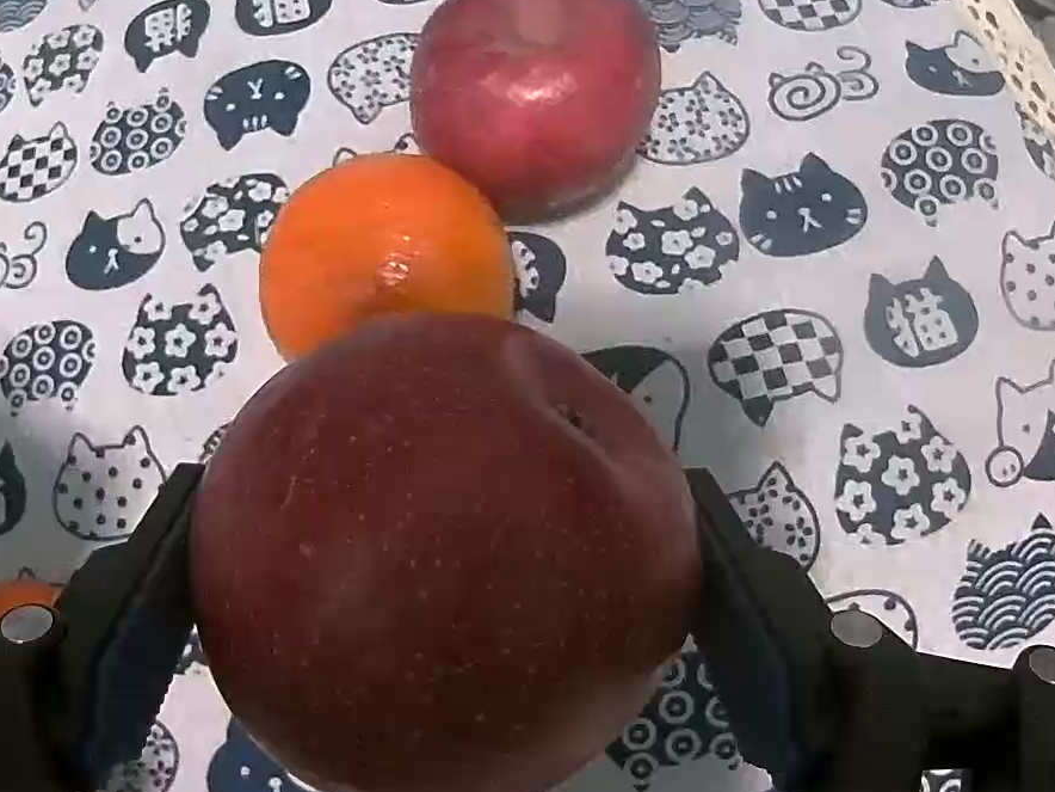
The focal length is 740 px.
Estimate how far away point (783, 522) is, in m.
0.174
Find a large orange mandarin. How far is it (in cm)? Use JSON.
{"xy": [382, 233], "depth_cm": 17.0}
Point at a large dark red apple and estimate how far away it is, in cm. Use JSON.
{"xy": [448, 534], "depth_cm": 7.2}
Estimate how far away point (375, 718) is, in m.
0.070
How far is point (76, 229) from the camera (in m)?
0.248
